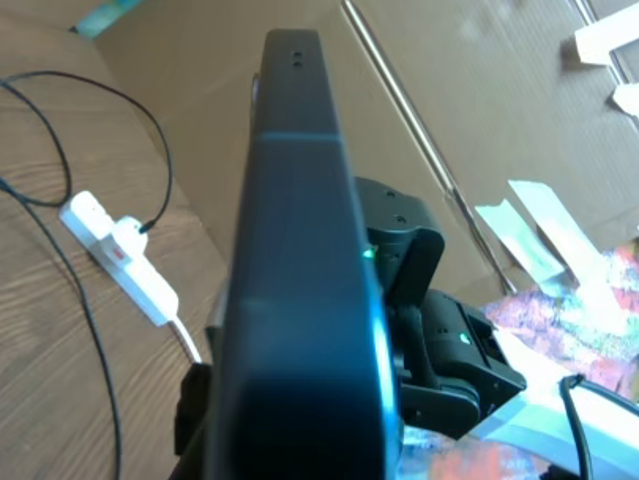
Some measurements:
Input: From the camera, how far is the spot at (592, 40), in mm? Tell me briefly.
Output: About 868 mm.
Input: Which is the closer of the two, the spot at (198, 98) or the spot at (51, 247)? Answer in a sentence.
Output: It looks like the spot at (51, 247) is nearer.
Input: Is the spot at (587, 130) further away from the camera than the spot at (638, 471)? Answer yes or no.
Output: Yes
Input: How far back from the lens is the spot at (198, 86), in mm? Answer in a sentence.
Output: I'd estimate 945 mm.
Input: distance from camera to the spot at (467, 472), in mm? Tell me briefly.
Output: 1054 mm from the camera.
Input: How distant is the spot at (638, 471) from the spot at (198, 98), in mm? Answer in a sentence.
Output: That's roughly 842 mm.
